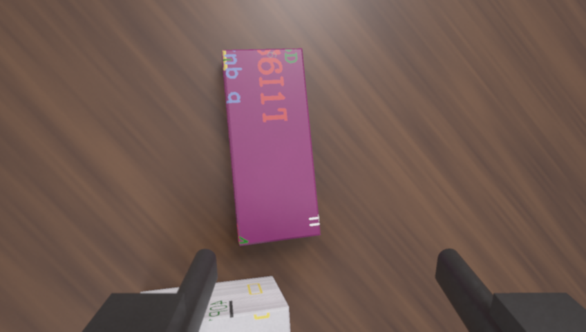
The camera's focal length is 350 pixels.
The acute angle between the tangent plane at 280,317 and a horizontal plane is 0 degrees.
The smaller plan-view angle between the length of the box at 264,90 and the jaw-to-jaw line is 85 degrees.
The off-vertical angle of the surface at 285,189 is 90 degrees.
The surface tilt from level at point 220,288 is 90 degrees.
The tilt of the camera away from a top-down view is 12 degrees.
